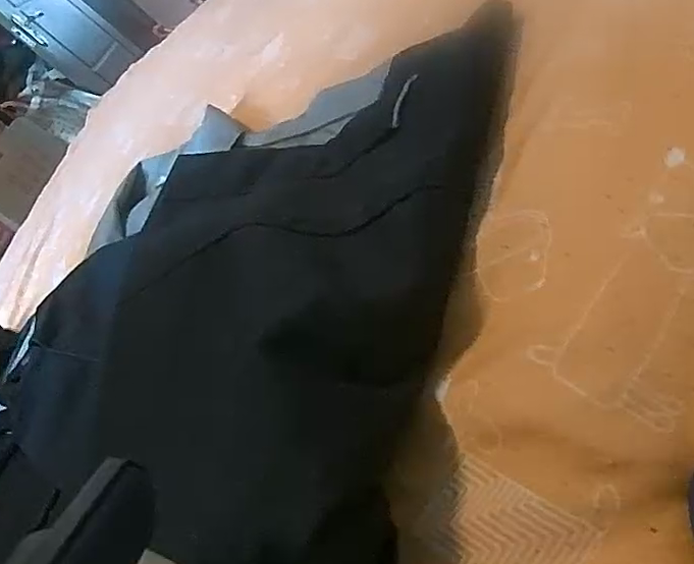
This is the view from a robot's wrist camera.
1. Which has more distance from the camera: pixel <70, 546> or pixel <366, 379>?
Pixel <366, 379>
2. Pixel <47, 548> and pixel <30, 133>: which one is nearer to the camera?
Pixel <47, 548>
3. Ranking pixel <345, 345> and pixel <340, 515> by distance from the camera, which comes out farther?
Pixel <345, 345>
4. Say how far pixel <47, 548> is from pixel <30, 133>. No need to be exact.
Roughly 214cm
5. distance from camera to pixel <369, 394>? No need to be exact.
Roughly 16cm
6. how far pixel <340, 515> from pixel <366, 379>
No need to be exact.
Roughly 4cm
